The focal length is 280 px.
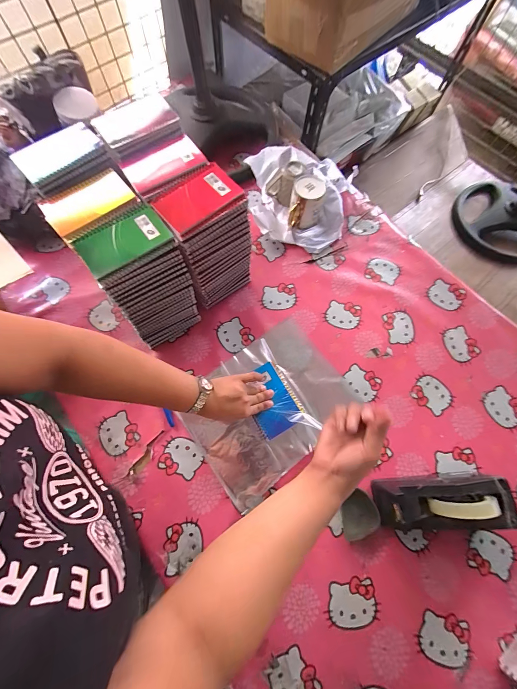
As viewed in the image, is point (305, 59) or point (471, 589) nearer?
point (471, 589)

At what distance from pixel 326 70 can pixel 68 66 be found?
610mm

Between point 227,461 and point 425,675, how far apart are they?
1.514 ft

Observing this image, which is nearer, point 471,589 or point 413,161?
point 471,589

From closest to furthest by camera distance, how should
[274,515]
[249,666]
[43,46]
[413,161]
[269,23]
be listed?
[274,515]
[249,666]
[43,46]
[269,23]
[413,161]

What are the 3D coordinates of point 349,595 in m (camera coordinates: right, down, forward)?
(0.160, 0.441, 0.484)

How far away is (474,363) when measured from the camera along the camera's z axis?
618 millimetres

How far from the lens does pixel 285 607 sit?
0.47m

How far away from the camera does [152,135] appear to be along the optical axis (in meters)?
0.48

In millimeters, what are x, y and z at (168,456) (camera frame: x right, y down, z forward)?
(-179, 224, 550)

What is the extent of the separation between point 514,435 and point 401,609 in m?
0.40

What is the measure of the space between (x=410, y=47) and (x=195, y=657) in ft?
6.47

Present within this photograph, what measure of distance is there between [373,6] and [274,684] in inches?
53.26

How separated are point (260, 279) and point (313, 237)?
7.22 inches

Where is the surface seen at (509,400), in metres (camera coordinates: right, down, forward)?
(0.540, 0.119, 0.592)

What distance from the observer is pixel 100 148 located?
0.46m

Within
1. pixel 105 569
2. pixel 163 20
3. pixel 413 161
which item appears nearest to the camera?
pixel 105 569

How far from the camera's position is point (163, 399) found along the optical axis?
0.41 m

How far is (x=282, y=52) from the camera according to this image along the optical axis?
0.73 metres

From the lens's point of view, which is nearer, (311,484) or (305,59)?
(311,484)

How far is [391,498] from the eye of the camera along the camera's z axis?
46.6 centimetres

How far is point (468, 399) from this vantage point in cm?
59.4

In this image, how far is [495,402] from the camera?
591 millimetres
